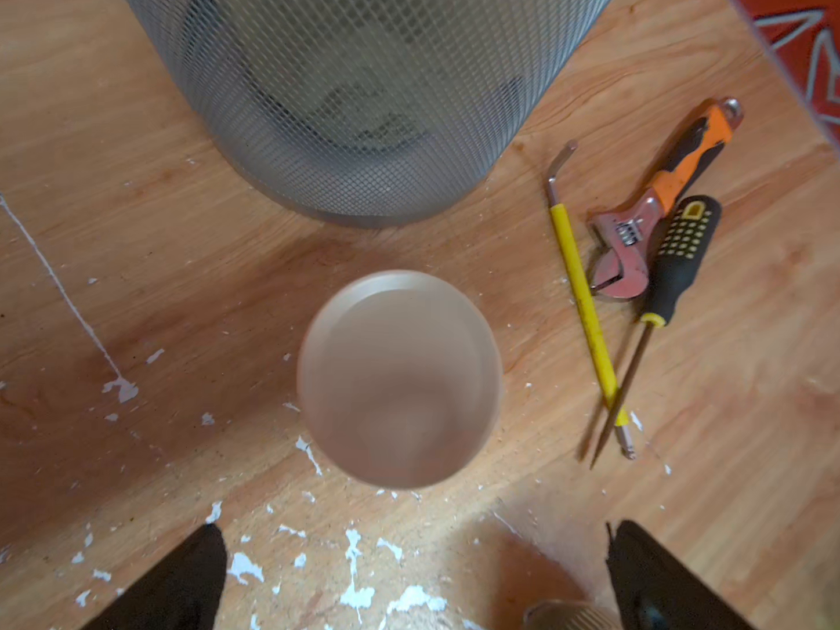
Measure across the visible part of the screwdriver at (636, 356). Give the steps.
Real size ≈ 19.0 cm
Opposite edges: (590, 468), (705, 195)
Size in pixels = √((705 - 590)² + (468 - 195)²) = 296 px
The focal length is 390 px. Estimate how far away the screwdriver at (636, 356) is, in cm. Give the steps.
Distance = focal length · real size / size in pixels = 390 · 19.0 / 296 = 25.0 cm
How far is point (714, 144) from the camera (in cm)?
29.5
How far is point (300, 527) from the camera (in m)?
0.206
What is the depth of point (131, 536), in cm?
19.3
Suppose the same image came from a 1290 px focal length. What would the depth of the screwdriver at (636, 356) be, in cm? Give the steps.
Distance = focal length · real size / size in pixels = 1290 · 19.0 / 296 = 82.8 cm
